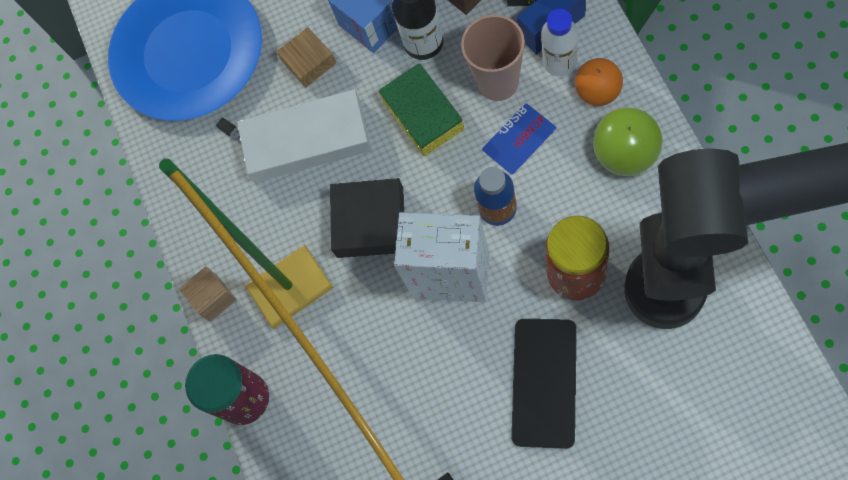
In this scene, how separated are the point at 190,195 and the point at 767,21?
1.77m

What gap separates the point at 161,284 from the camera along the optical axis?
2.35 m

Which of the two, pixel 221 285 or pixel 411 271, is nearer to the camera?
pixel 411 271

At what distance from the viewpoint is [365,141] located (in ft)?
4.36

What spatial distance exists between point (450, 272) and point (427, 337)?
0.15m

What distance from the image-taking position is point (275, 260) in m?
1.33

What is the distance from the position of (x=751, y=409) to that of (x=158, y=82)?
87.5 cm

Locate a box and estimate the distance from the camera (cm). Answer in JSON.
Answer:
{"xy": [365, 217], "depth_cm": 129.4}

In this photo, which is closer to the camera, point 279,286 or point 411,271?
point 411,271

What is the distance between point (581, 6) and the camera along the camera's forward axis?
1.34 metres

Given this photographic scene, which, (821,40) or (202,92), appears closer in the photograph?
(202,92)

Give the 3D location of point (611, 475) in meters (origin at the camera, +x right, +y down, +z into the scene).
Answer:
(0.216, 0.271, 1.202)

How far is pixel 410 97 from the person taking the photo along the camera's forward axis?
1.34m

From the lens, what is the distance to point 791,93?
2.29 metres

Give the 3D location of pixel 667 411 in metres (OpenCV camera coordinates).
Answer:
(0.283, 0.200, 1.215)

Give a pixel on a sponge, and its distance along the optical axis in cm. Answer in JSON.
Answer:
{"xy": [422, 109], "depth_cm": 133.1}

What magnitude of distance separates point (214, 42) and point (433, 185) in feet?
1.23

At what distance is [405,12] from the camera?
1.28 metres

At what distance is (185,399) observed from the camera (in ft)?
7.43
